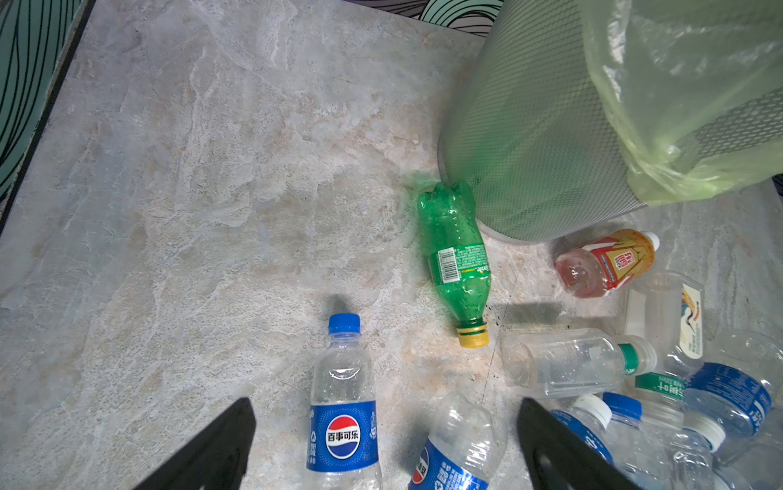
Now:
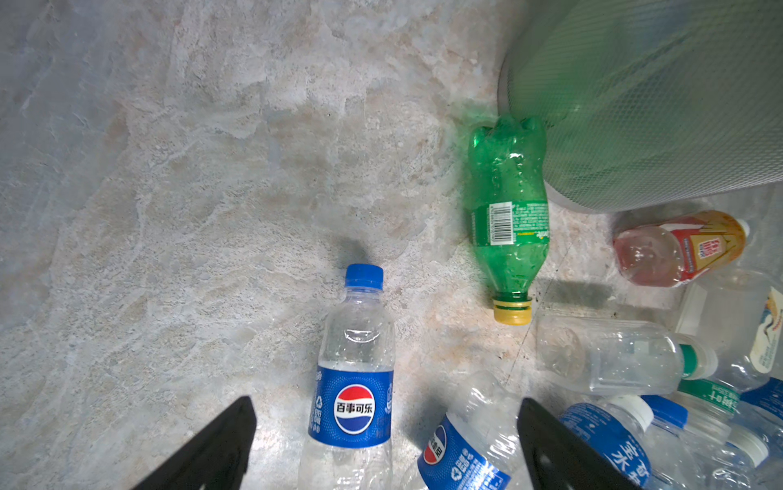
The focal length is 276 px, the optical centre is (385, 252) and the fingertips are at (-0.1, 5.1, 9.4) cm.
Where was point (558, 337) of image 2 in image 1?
[519, 353]
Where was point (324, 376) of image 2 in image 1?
[316, 413]
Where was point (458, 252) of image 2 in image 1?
[423, 293]
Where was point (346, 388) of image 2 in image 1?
[334, 419]
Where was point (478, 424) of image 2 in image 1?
[460, 444]
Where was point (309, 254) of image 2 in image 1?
[297, 312]
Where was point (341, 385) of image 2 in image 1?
[330, 418]
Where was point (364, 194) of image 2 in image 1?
[339, 256]
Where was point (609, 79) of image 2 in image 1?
[514, 142]
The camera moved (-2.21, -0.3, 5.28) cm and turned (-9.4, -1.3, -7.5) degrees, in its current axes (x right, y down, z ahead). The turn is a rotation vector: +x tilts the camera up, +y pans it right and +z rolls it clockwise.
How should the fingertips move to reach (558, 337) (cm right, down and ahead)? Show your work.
Same point in image 1: (519, 353)
Lens distortion: small
Corrected for the turn = (519, 353) rotated by (9.4, 1.3, 7.5) degrees = (509, 321)
Shift in x = 509 - 558 = -49 px
Pixels from centre = 509 - 385 = 124 px
Depth = (focal length * move right - pixels from centre * move ahead) / shift = (276 * (-2.21) - 124 * 5.28) / (-49) = (-609.96 - 654.72) / (-49) = -1264.68 / (-49) = 25.8 cm
Right of the camera ~ 16.3 cm
Down from the camera ~ 7.5 cm
From the fingertips = (right, down, depth) - fingertips = (16.3, 7.5, 25.8) - (-0.1, 5.1, 9.4) = (16.4, 2.4, 16.4) cm
Would the fingertips close on that exact spot? no
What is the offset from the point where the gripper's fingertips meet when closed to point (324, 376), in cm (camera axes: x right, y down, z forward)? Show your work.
Same point in image 1: (316, 413)
Lens distortion: small, but non-square pixels can throw off triangulation
Depth by eye ~ 18.4 cm
Right of the camera ~ -4.1 cm
Down from the camera ~ 7.7 cm
From the fingertips = (right, down, depth) - fingertips = (-4.1, 7.7, 18.4) - (-0.1, 5.1, 9.4) = (-4.0, 2.6, 9.0) cm
Would the fingertips close on that exact spot? no
